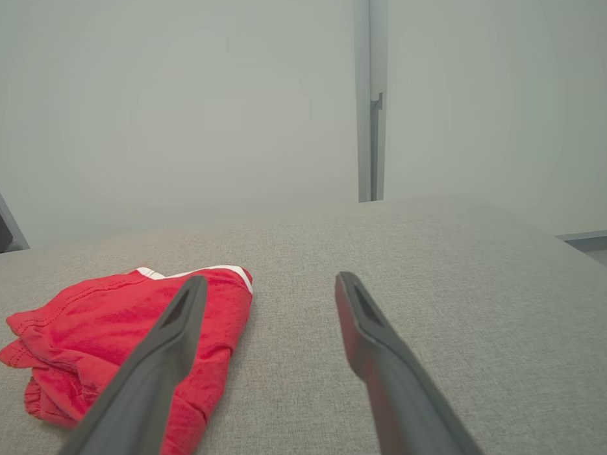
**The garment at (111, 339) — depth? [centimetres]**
That's 20.1 centimetres.

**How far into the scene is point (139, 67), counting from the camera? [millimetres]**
Roughly 693 millimetres.

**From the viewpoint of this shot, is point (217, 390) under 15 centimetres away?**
no

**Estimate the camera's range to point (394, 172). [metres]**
I'd estimate 0.842 metres.

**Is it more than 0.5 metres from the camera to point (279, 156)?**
yes

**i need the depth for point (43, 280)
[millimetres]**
It's 380 millimetres away.

